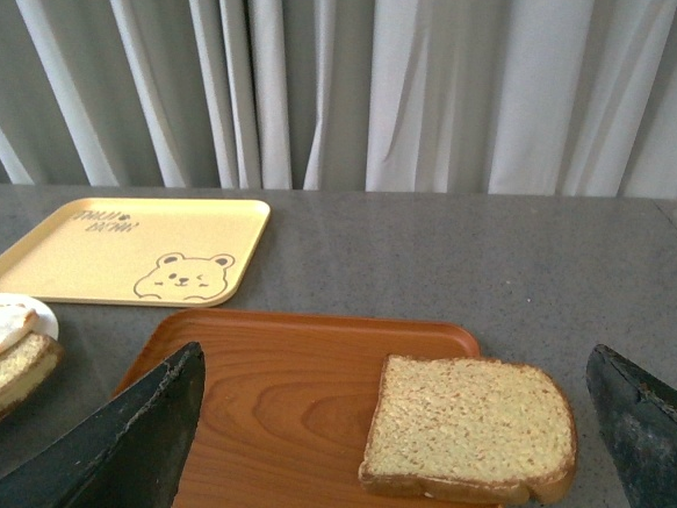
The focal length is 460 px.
Determine the lateral and vertical displacement of the end effector required to align it with the wooden tray located at <292, 380> in the gripper frame. I need it in centimetres. No need to be exact.
Left by 7 cm; down by 22 cm.
how far forward must the claw go to be level with the white plate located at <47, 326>
I need it in centimetres. No need to be exact.
Approx. 24 cm.
L/R offset to the white plate from the tips, in centimetres? No need to be exact.
Left by 28 cm.
